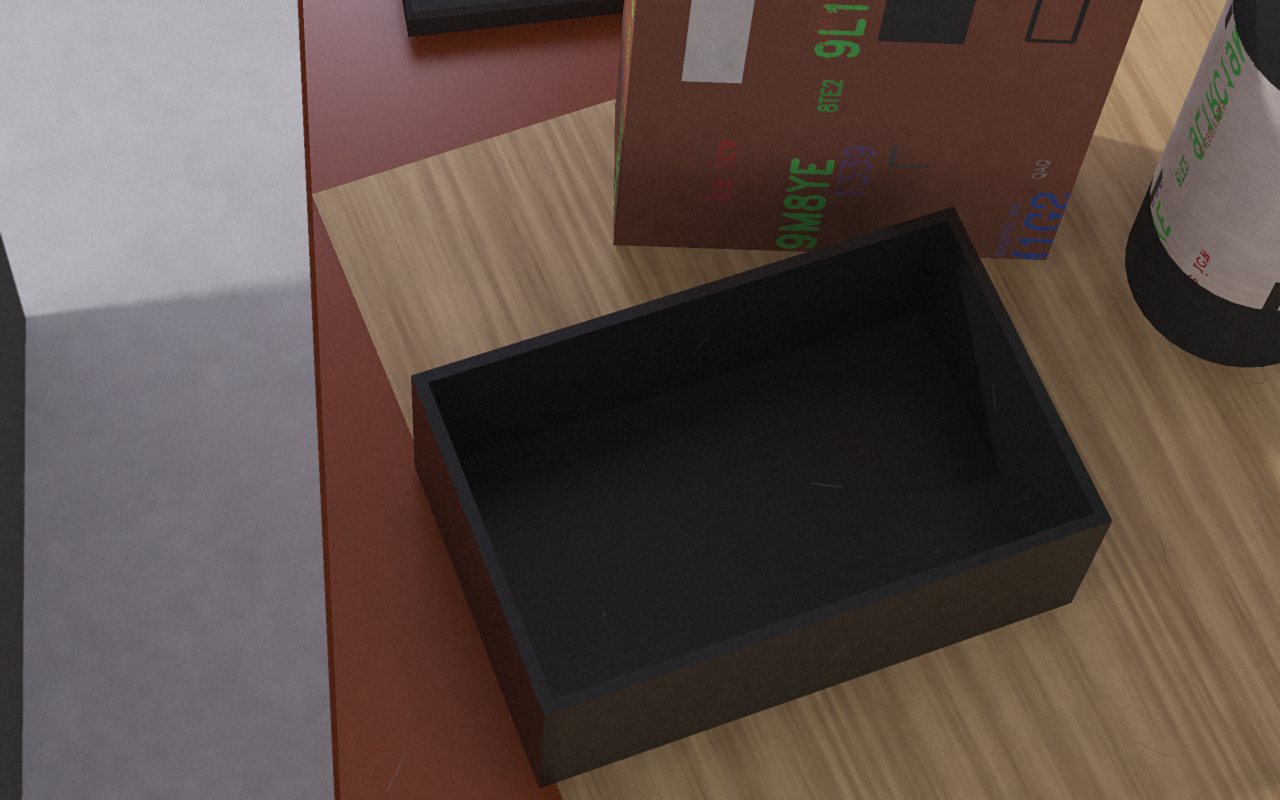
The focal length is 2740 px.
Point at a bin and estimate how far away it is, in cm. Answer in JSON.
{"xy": [751, 492], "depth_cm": 89.6}
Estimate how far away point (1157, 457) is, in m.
0.913
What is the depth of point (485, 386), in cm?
85.6
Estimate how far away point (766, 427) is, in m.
0.907
